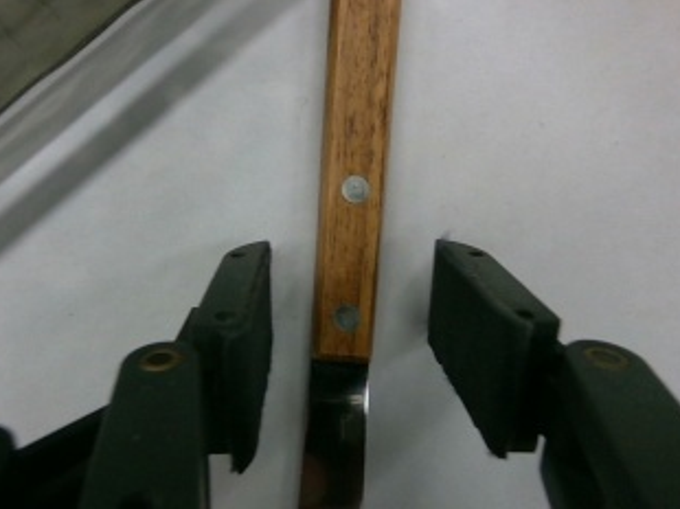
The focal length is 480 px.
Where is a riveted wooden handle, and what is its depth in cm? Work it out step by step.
Location: (341, 303)
Opposite edges: (323, 168), (382, 172)
Size in pixels = √((382 − 323)² + (172 − 168)²) = 59 px
Actual size ≈ 1.3 cm
Distance from the camera = focal length × actual size ÷ size in pixels = 480 × 1.3 ÷ 59 = 10.6 cm
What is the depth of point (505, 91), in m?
0.117
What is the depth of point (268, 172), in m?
0.113
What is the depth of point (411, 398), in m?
0.110
